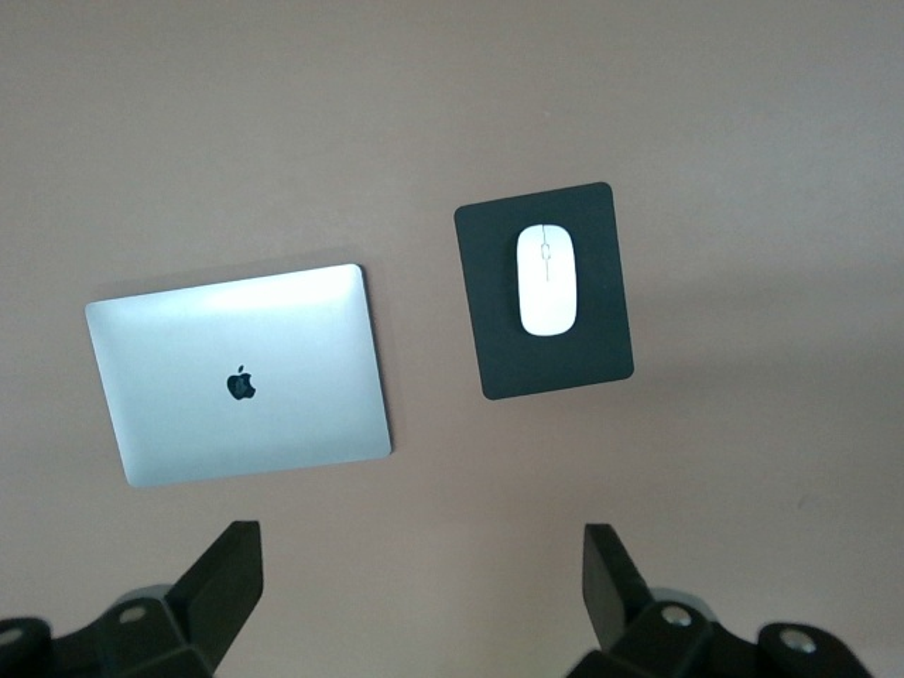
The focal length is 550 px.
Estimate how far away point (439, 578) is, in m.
0.63
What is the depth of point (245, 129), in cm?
55.7
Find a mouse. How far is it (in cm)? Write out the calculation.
Position in the image: (547, 280)
Edges: (544, 224), (549, 334)
Size in the image = sqrt((549 - 544)^2 + (334 - 224)^2) = 110 px
True size ≈ 11.1 cm
Distance = focal length * true size / size in the image = 550 * 11.1 / 110 = 55.5 cm
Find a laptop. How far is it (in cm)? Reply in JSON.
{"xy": [240, 373], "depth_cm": 58.8}
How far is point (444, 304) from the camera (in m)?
0.58
